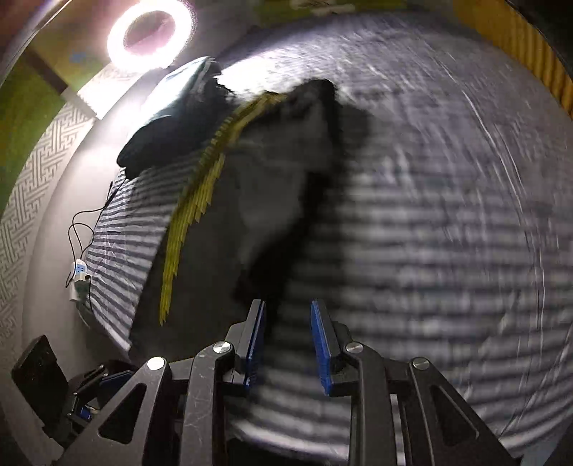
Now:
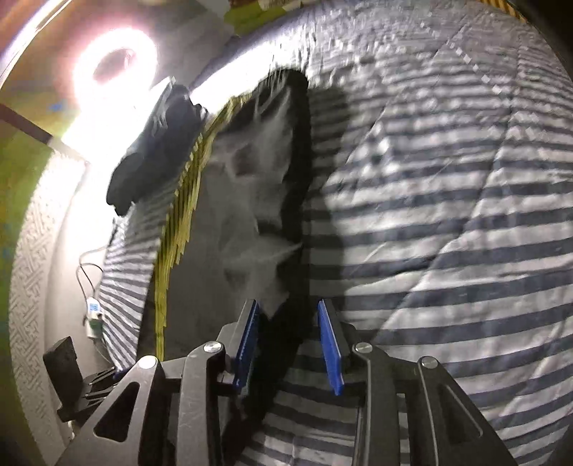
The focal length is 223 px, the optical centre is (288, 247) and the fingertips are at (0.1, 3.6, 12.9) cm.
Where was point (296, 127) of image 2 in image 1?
[325, 138]
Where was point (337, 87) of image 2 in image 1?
[368, 109]
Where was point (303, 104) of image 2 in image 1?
[332, 118]
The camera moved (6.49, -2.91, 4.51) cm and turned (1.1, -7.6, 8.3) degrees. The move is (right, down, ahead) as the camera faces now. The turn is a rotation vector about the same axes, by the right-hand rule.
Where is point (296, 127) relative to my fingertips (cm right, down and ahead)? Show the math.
In image 1: (325, 138)
Lens distortion: too large to triangulate
Depth by eye ≈ 18.7 cm
Right of the camera ≈ 0.8 cm
Down from the camera ≈ -11.3 cm
From the fingertips = (right, down, depth) - fingertips = (0.8, -11.3, 18.7) - (0.1, 3.6, 12.9) = (0.7, -14.9, 5.8) cm
Would closing now pinch that exact spot? no
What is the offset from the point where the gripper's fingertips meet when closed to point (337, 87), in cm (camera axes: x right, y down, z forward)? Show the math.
In image 1: (368, 109)
Lens distortion: too large to triangulate
Depth by eye ≈ 20.6 cm
Right of the camera ≈ 5.7 cm
Down from the camera ≈ -18.8 cm
From the fingertips = (right, down, depth) - fingertips = (5.7, -18.8, 20.6) - (0.1, 3.6, 12.9) = (5.6, -22.4, 7.7) cm
Would closing now pinch that exact spot? no
